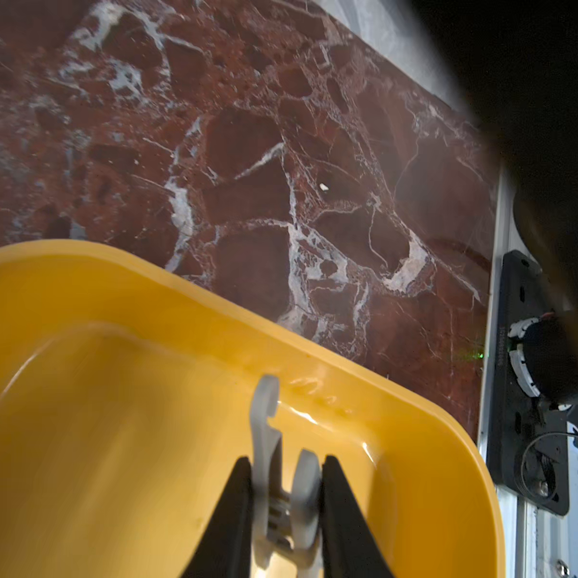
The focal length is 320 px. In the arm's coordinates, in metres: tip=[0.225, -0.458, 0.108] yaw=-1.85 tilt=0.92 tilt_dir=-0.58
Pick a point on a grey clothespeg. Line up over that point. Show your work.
Grey clothespeg: at (260, 434)
Where the gripper would land: (286, 470)
Error right in the image ≈ -0.012 m
Error up in the image ≈ 0.009 m
Image right, in the arm's axes = (cos(yaw), sin(yaw)) = (cos(-1.85), sin(-1.85)) = (-0.276, -0.961)
Image up, in the arm's axes = (-sin(yaw), cos(yaw)) = (0.961, -0.276)
Move = error right · image right + error up · image up = -0.012 · (-0.276, -0.961) + 0.009 · (0.961, -0.276) = (0.012, 0.009) m
Target = tip + move = (0.225, -0.458) + (0.012, 0.009) = (0.237, -0.449) m
Distance to move = √(0.012² + 0.009²) = 0.015 m
Lined up before the move (within 0.02 m)? 0.015 < 0.02, so yes
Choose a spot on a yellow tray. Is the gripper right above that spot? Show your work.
Yellow tray: at (26, 400)
Where the gripper would land: (286, 470)
Error right in the image ≈ -0.094 m
Error up in the image ≈ 0.023 m
Image right, in the arm's axes = (cos(yaw), sin(yaw)) = (cos(-1.85), sin(-1.85)) = (-0.276, -0.961)
Image up, in the arm's axes = (-sin(yaw), cos(yaw)) = (0.961, -0.276)
Move = error right · image right + error up · image up = -0.094 · (-0.276, -0.961) + 0.023 · (0.961, -0.276) = (0.048, 0.084) m
Target = tip + move = (0.225, -0.458) + (0.048, 0.084) = (0.273, -0.374) m
Distance to move = √(0.048² + 0.084²) = 0.097 m
Lined up (within 0.02 m)? 0.097 ≥ 0.02, so no
